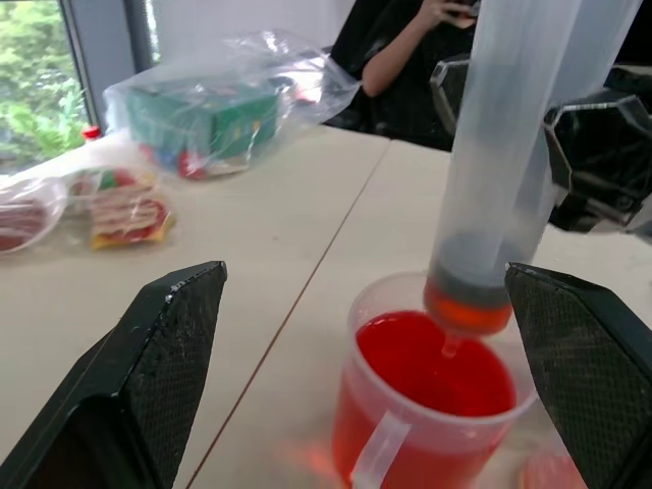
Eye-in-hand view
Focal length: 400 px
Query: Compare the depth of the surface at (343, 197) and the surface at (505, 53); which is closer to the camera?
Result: surface at (505, 53)
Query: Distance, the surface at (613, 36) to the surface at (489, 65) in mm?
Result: 30
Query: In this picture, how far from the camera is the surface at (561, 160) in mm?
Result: 114
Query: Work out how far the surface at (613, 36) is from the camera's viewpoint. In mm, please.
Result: 103
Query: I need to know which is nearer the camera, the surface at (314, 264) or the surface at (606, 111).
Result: surface at (606, 111)
